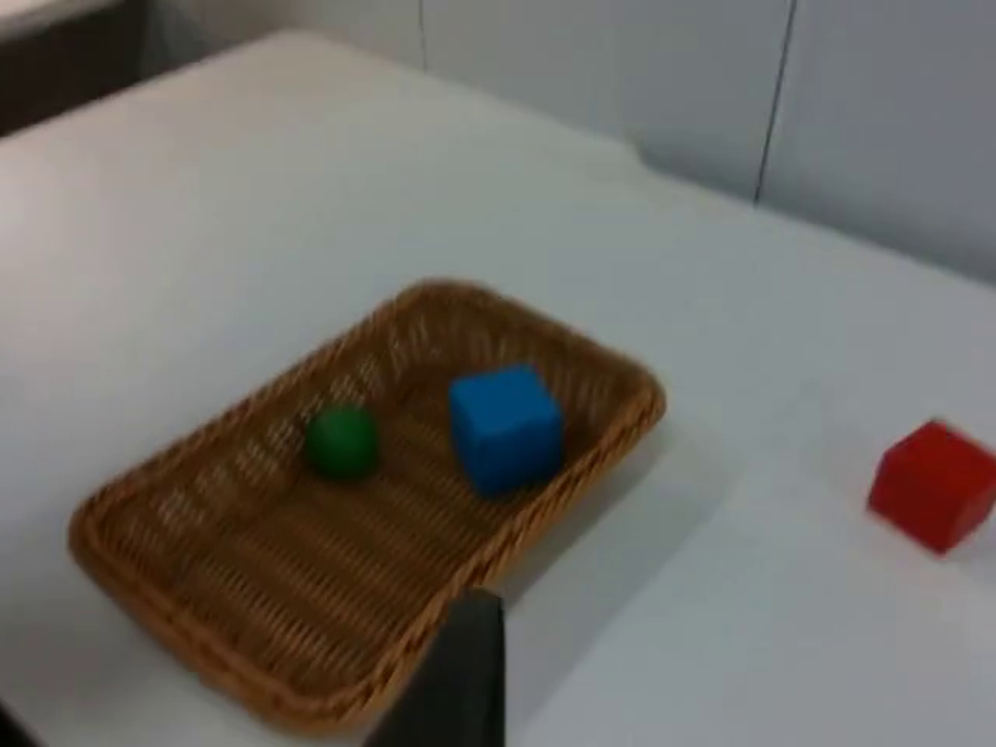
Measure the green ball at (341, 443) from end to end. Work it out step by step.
Actual size ≈ 4.0 cm
Endpoints: (305, 443), (377, 443)
Size in the image = 377 − 305 = 72 px
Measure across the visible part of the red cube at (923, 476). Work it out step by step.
Actual size ≈ 6.4 cm
Endpoints: (888, 452), (985, 517)
Size in the image = √((985 − 888)² + (517 − 452)²) = 117 px
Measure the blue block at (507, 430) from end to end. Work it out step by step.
Actual size ≈ 6.7 cm
Endpoints: (493, 372), (522, 485)
Size in the image = √((522 − 493)² + (485 − 372)²) = 117 px
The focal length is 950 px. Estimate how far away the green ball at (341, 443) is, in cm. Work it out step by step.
Distance = focal length × actual size ÷ size in the image = 950 × 4.0 ÷ 72 = 52.8 cm
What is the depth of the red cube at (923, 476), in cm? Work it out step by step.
Distance = focal length × actual size ÷ size in the image = 950 × 6.4 ÷ 117 = 52.0 cm
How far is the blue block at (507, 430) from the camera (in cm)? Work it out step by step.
Distance = focal length × actual size ÷ size in the image = 950 × 6.7 ÷ 117 = 54.4 cm
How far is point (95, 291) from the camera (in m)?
0.73
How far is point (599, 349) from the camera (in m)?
0.57
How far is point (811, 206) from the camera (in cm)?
82.1
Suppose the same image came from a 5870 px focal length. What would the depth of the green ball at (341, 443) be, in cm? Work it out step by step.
Distance = focal length × actual size ÷ size in the image = 5870 × 4.0 ÷ 72 = 326.1 cm
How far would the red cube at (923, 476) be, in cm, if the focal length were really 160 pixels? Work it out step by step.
Distance = focal length × actual size ÷ size in the image = 160 × 6.4 ÷ 117 = 8.8 cm
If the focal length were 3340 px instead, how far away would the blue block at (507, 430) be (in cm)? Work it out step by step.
Distance = focal length × actual size ÷ size in the image = 3340 × 6.7 ÷ 117 = 191.3 cm
